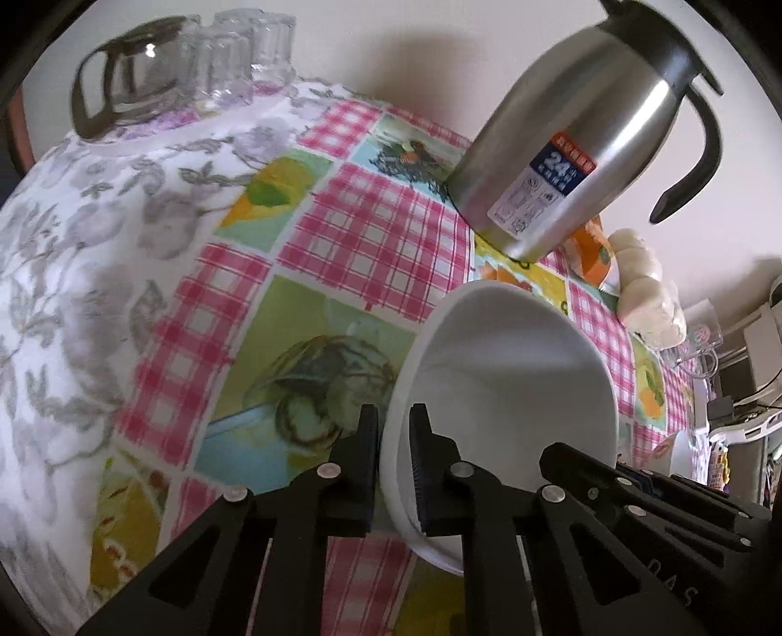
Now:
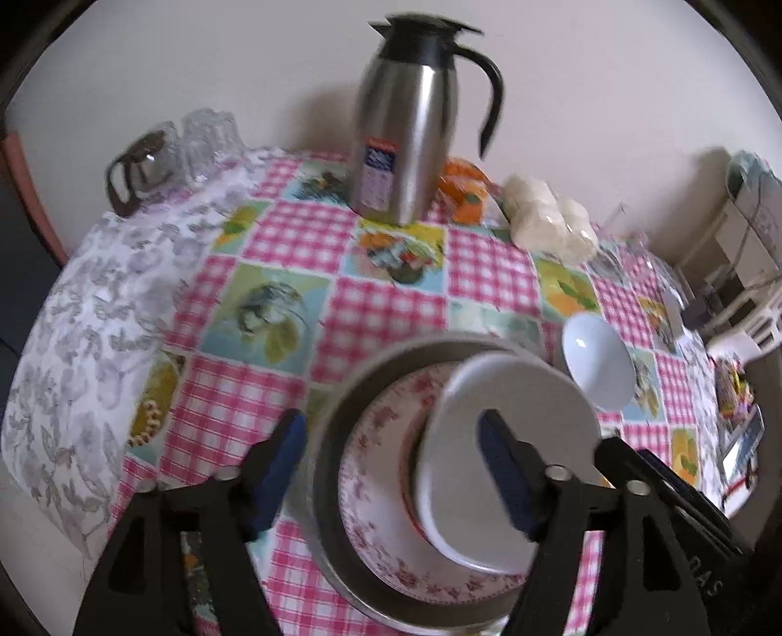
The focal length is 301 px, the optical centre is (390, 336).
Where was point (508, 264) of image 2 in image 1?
[617, 347]
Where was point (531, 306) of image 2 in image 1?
[629, 405]
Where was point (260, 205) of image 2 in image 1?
[316, 163]
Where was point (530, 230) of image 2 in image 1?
[645, 311]
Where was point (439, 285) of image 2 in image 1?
hidden
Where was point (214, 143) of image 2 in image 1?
[255, 53]
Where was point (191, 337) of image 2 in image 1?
[175, 435]
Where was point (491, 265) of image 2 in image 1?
[606, 346]
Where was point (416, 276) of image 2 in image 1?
hidden
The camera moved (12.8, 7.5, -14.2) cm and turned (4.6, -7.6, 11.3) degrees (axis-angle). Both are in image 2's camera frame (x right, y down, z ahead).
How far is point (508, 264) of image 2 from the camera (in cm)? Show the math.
In image 1: (617, 347)
Lens distortion: too large to triangulate
Estimated depth ≈ 37.1 cm
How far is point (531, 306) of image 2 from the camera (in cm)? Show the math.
In image 1: (629, 405)
Lens distortion: too large to triangulate
Estimated depth ≈ 34.3 cm
